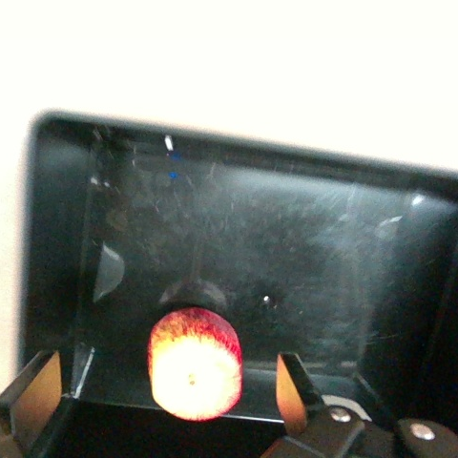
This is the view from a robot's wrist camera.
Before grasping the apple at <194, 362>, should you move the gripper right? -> Yes
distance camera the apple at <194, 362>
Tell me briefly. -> Somewhere near 0.240 m.
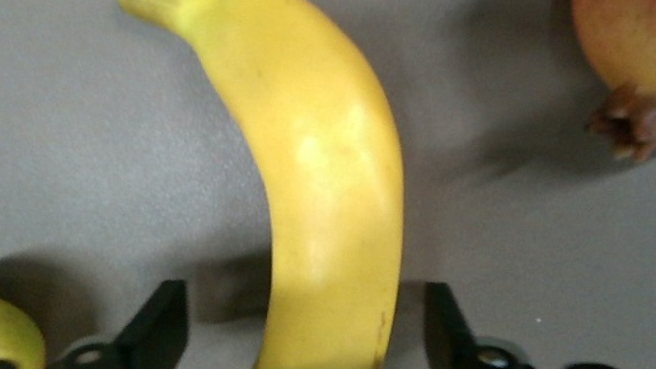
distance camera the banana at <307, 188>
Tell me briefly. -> Somewhere near 0.118 m.
